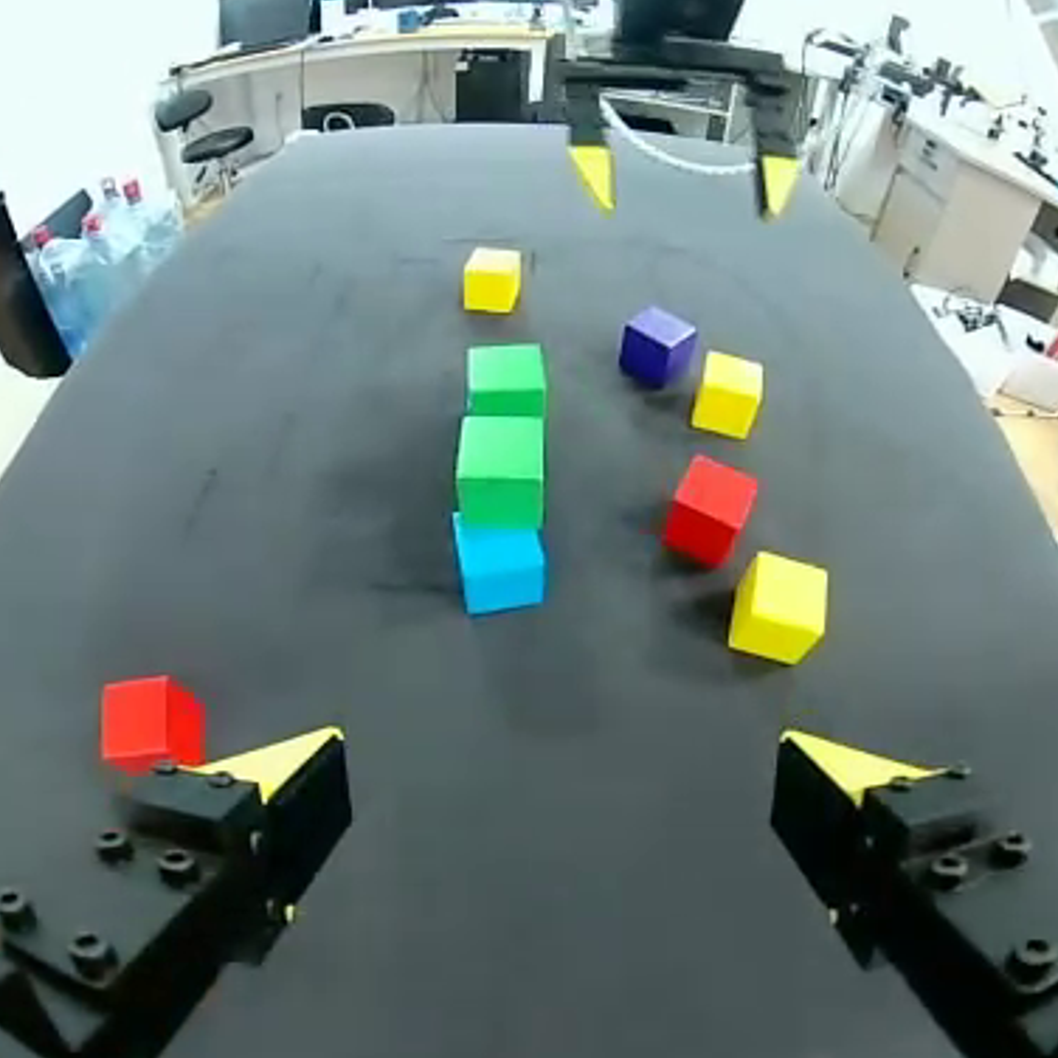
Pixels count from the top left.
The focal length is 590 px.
the depth move for the purple cube @ 659,341 to reach the green cube @ 496,448, relative to the camera, is closer
The vertical direction in the picture that takes the red cube @ 710,510 to the purple cube @ 659,341 is up.
Since the green cube @ 496,448 won't move, the yellow cube @ 778,609 must go to the left in the image to meet it.
From the red cube @ 710,510, the spot where the yellow cube @ 778,609 is lies, in the camera's frame, 2.0 centimeters right, 3.7 centimeters down and 2.6 centimeters back.
Looking at the image, the yellow cube @ 778,609 is positioned relative to the green cube @ 496,448 in this vertical direction: down.
Which way the purple cube @ 659,341 moves to reach the green cube @ 496,448, left or right in the image: left.
